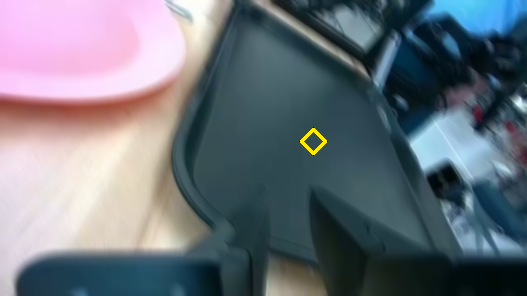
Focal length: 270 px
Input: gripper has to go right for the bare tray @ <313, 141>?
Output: Yes.
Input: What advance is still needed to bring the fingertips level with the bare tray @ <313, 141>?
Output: The bare tray @ <313, 141>: 0.169 meters.
